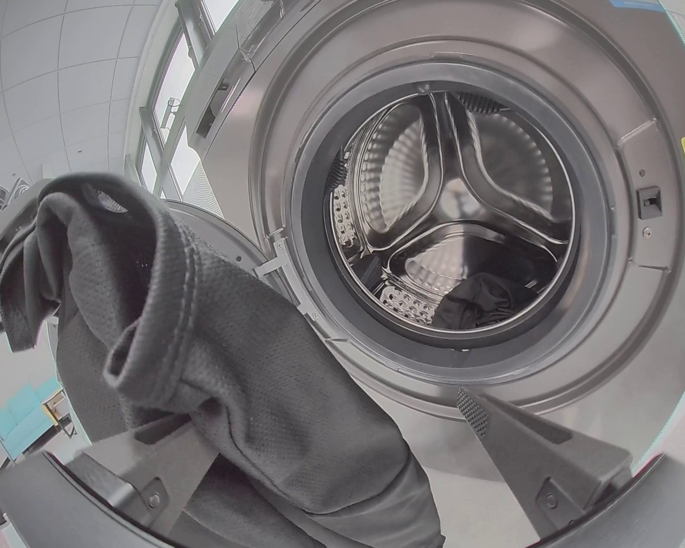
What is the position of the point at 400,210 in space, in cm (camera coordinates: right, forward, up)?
(13.0, 48.8, 14.3)

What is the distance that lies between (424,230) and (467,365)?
0.316 m

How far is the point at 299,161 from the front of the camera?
0.220 meters

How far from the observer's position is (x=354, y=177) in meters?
0.516

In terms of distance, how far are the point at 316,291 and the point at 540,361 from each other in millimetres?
269

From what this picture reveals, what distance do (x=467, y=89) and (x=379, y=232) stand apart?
1.411 ft

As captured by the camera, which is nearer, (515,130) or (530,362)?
(530,362)

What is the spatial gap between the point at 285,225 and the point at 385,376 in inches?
10.14

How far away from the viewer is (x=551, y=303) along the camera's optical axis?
7.14 inches

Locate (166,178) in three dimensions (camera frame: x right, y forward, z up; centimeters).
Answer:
(-209.7, 214.8, 114.0)

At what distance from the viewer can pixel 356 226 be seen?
22.16 inches

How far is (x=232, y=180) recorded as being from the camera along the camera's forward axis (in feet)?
0.961

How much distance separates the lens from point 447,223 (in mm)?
427

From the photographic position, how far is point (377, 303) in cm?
35.1

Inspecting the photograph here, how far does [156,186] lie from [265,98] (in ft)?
10.935

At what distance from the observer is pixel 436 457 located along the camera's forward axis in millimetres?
323

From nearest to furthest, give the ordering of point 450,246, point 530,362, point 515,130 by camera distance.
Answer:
point 530,362 < point 515,130 < point 450,246

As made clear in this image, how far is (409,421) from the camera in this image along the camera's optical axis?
1.049ft

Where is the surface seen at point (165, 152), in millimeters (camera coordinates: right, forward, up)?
(-1967, 1923, 1352)

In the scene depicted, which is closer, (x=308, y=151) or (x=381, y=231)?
(x=308, y=151)

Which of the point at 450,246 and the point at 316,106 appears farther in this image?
the point at 450,246

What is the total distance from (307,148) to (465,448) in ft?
1.533

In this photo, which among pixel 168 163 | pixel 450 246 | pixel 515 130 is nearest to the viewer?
pixel 515 130
